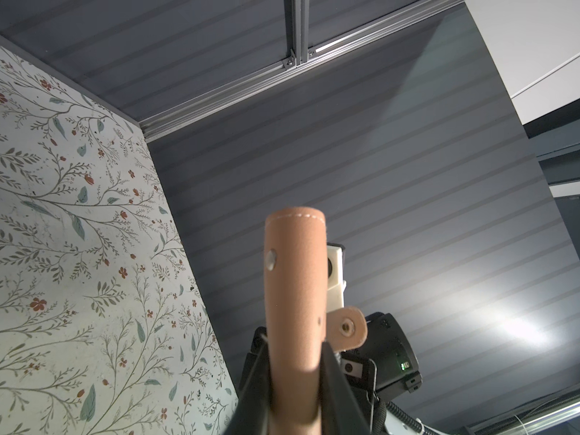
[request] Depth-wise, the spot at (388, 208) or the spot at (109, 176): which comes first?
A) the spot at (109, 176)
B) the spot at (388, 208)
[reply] A)
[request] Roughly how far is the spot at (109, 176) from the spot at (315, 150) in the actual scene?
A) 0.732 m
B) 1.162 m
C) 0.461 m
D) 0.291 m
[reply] C)
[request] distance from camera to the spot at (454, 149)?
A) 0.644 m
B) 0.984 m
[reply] A)
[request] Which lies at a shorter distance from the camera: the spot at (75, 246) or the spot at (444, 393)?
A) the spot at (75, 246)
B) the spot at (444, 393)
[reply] A)
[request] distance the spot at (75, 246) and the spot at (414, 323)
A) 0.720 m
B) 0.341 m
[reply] A)
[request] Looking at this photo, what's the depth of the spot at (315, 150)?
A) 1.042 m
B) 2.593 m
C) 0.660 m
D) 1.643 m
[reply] C)
